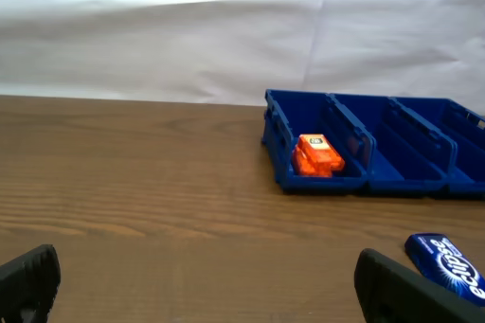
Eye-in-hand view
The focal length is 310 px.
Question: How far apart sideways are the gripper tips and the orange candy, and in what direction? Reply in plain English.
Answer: For the orange candy: 12.9 cm right.

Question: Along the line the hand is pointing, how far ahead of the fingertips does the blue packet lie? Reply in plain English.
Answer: Roughly 14.4 cm.

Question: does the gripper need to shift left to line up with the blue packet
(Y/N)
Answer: N.

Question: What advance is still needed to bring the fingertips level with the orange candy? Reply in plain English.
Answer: 27.6 cm along the approach axis.

